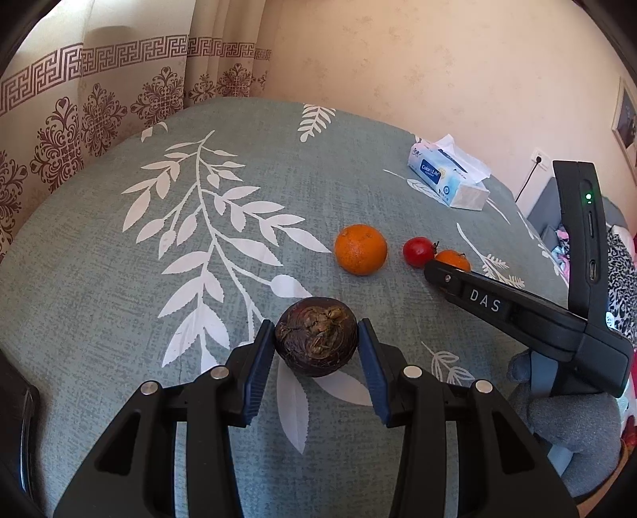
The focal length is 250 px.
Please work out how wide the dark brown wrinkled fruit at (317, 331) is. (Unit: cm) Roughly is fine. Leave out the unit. 4
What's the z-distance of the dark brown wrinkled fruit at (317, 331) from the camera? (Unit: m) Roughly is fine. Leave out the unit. 0.11
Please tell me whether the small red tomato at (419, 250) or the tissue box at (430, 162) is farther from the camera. tissue box
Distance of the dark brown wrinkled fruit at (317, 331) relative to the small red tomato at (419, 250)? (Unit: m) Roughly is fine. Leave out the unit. 0.13
